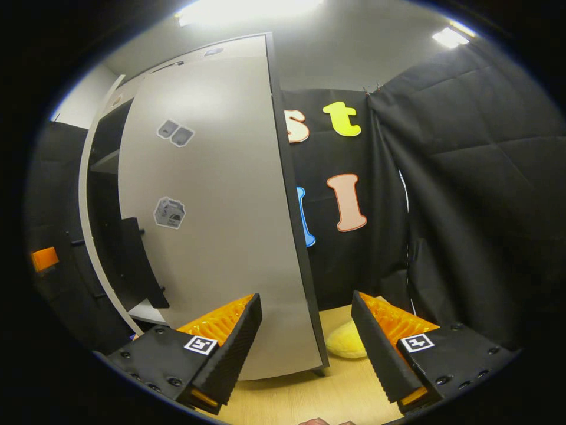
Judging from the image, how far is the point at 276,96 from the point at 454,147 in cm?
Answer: 67.7 centimetres.
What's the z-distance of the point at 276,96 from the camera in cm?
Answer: 25.2 centimetres.
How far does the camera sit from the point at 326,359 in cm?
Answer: 28.9 centimetres.
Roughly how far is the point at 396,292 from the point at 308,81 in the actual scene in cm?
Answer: 149.9 centimetres.
